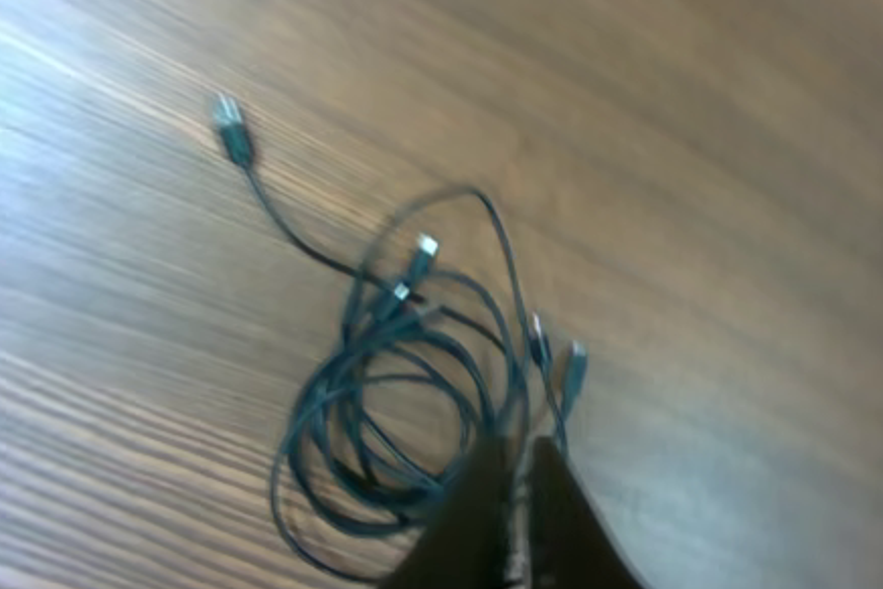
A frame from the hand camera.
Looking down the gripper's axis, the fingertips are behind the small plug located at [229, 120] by 10.3 inches.
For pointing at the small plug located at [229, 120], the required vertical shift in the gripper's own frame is down.
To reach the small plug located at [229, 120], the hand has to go left.
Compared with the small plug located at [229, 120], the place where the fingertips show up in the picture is lower.
